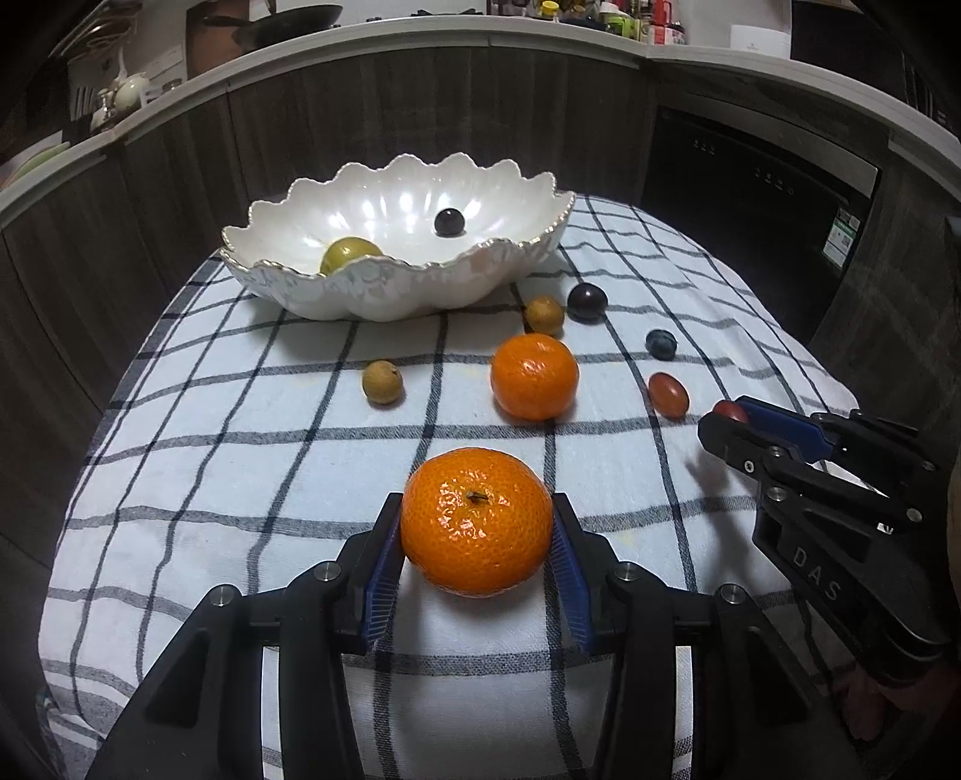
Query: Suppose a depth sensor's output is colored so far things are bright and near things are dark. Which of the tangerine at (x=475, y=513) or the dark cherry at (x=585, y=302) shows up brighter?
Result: the dark cherry
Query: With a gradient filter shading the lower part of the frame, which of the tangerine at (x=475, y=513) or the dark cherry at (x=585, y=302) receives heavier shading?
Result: the tangerine
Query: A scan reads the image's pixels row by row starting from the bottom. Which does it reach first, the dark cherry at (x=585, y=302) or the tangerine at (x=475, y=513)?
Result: the tangerine
